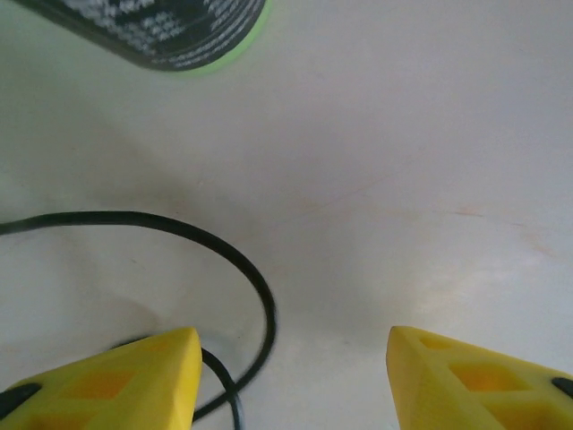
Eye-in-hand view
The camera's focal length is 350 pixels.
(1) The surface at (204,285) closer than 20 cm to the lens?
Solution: Yes
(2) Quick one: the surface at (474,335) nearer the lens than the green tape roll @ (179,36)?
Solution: No
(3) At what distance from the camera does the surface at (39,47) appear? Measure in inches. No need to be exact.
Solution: Approximately 4 in
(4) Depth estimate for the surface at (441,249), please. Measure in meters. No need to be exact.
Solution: Approximately 0.10 m
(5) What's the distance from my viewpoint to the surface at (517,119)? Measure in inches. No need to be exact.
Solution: Approximately 4 in
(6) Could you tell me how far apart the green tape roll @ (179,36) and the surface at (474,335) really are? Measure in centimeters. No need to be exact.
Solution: Approximately 11 cm
